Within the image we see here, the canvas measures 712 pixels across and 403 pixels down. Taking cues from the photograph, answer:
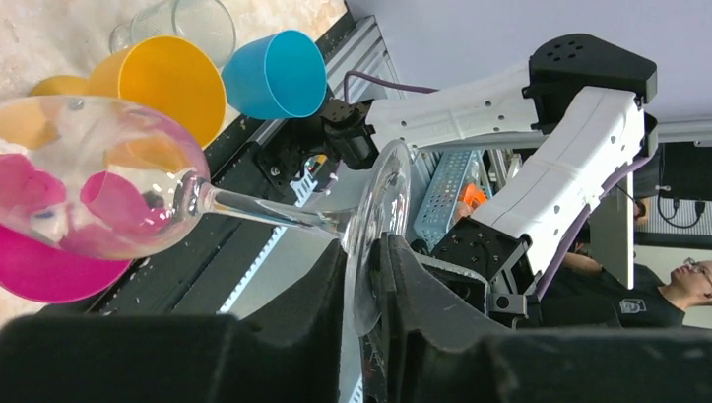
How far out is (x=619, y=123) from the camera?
0.350m

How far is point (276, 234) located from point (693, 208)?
87.6 cm

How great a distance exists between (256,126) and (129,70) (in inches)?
11.82

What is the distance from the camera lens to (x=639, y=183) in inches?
33.97

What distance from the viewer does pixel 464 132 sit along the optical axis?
0.492 metres

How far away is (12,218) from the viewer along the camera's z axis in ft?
0.554

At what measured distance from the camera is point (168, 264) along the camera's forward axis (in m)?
0.478

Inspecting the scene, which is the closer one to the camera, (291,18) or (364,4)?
(291,18)

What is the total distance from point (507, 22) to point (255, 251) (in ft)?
1.808

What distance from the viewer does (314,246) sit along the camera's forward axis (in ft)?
2.220

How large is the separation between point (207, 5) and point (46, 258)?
0.251m

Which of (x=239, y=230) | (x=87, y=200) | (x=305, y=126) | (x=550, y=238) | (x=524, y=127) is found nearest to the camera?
(x=87, y=200)

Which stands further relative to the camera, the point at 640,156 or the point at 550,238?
the point at 640,156

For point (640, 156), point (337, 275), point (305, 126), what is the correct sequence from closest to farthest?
1. point (337, 275)
2. point (640, 156)
3. point (305, 126)

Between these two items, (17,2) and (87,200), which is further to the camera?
(17,2)

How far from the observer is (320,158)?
0.686 m

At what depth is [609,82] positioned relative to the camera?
36.9 cm

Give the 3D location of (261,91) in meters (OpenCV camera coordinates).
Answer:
(-0.085, -0.099, 0.380)

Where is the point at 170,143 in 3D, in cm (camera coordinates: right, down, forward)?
(-7.5, -2.4, 17.3)

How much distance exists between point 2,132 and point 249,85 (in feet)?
0.773

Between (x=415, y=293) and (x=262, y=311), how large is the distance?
0.107ft

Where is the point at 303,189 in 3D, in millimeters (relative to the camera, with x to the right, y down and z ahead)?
(-79, -18, 654)

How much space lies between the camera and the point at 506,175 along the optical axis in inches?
56.63
